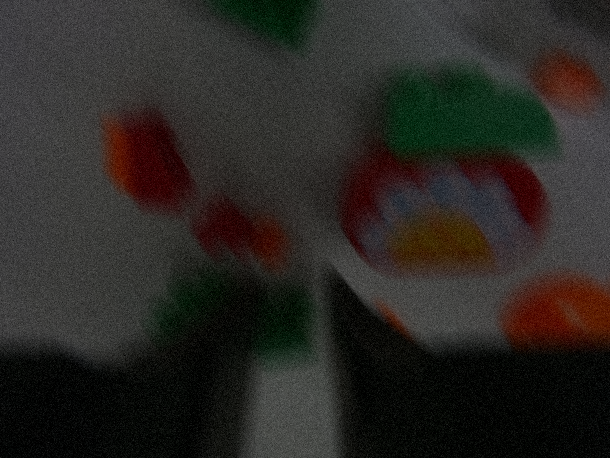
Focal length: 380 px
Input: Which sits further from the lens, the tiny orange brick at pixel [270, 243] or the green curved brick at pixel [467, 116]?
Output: The tiny orange brick.
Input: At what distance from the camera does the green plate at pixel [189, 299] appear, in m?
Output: Around 0.159 meters.
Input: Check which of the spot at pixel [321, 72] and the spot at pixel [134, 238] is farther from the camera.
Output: The spot at pixel [134, 238].
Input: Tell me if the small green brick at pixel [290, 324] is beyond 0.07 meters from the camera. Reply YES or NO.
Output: YES.
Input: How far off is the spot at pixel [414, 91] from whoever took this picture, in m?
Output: Around 0.108 meters.
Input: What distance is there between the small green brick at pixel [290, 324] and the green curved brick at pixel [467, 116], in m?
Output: Around 0.099 meters.
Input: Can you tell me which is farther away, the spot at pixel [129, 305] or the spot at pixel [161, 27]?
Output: The spot at pixel [129, 305].
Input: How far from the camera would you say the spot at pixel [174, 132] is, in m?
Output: Around 0.150 meters.
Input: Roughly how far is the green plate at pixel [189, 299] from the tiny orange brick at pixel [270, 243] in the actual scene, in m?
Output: Around 0.042 meters.
